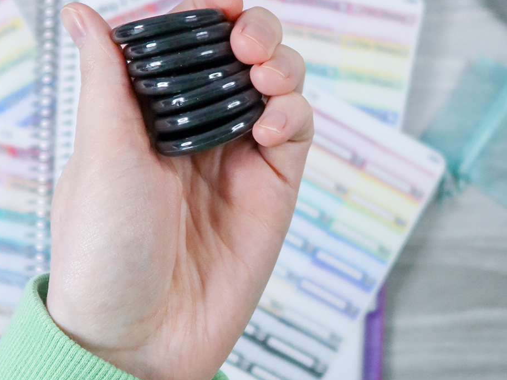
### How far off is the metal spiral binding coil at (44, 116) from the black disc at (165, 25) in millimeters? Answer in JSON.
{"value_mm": 154}

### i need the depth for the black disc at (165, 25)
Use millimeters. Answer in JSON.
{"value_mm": 350}

